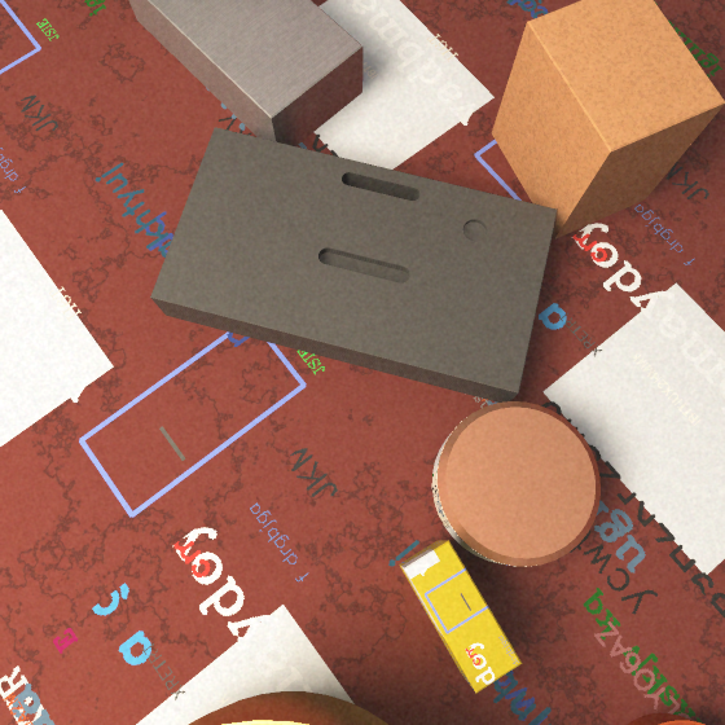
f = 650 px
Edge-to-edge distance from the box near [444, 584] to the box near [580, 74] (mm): 198
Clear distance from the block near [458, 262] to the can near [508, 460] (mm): 5
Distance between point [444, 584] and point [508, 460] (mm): 72
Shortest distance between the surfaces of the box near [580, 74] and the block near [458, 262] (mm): 3
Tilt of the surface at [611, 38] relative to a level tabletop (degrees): 0
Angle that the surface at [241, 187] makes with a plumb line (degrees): 90
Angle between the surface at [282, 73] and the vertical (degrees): 90
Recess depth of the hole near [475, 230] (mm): 3
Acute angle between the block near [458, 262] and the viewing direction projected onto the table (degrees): 75
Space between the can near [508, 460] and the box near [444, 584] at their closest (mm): 7
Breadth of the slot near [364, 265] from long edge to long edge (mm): 10
